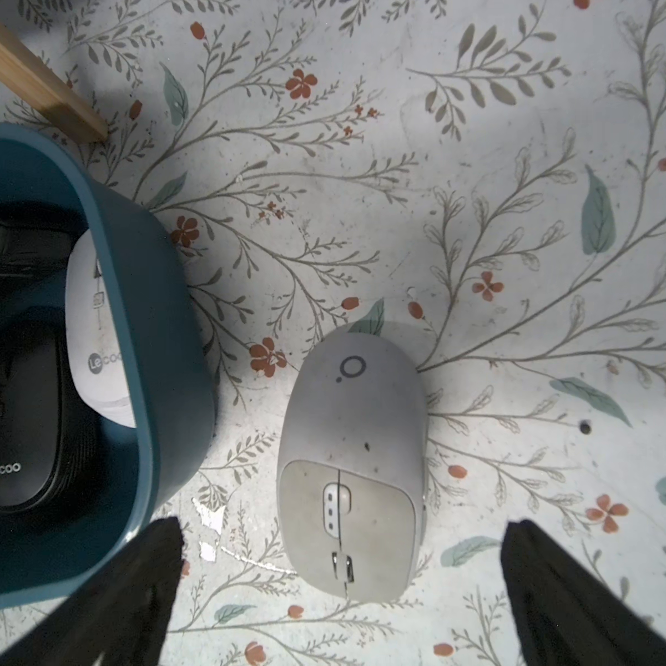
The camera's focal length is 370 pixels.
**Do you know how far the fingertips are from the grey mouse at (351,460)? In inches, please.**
About 1.8 inches from the grey mouse at (351,460).

